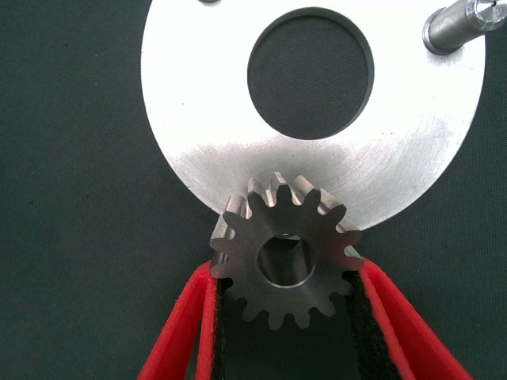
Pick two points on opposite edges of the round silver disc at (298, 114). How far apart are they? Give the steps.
Real size ≈ 13.1 cm
Endpoints: (147, 114), (473, 114)
Size in pixels = 473 - 147 = 326 px
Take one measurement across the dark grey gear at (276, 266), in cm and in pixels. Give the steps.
Real size ≈ 4.2 cm
Endpoints: (244, 318), (324, 190)
Size in pixels = sqrt((324 - 244)^2 + (318 - 190)^2) = 151 px
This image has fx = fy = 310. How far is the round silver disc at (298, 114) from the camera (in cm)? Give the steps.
Depth = focal length * real size / size in pixels = 310 * 13.1 / 326 = 12.5 cm
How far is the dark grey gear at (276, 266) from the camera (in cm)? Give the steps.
Depth = focal length * real size / size in pixels = 310 * 4.2 / 151 = 8.6 cm
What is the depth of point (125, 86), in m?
0.13
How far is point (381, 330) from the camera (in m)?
0.07
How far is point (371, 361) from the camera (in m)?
0.07
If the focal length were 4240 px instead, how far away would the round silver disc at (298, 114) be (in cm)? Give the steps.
Depth = focal length * real size / size in pixels = 4240 * 13.1 / 326 = 170.4 cm
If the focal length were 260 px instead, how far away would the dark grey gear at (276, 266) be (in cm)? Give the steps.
Depth = focal length * real size / size in pixels = 260 * 4.2 / 151 = 7.2 cm
